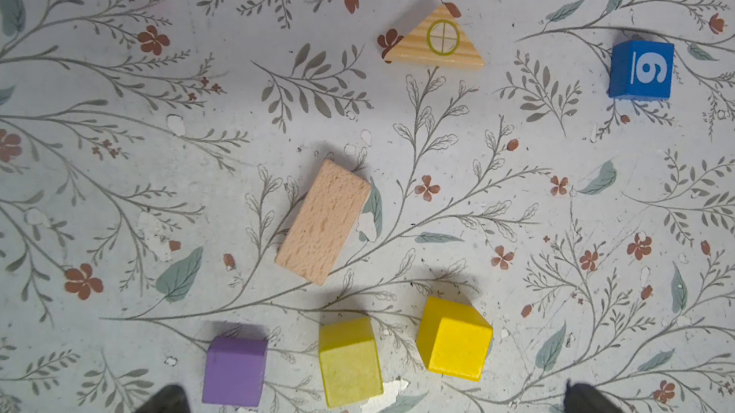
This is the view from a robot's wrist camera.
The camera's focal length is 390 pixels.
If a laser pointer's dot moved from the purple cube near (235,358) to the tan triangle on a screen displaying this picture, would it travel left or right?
Right.

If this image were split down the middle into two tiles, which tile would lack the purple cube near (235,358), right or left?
Right.

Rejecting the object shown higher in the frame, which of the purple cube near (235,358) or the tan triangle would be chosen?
The purple cube.

